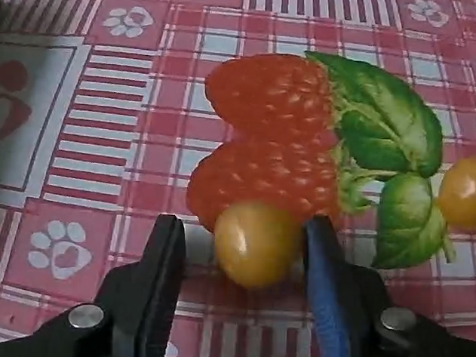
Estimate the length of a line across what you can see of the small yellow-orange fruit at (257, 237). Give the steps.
True span ≈ 2.3 cm
Opposite edges: (257, 202), (257, 289)
Apparent span = 289 − 202 = 87 px
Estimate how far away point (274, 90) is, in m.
0.164
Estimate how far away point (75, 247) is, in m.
0.125
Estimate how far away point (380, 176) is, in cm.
14.5
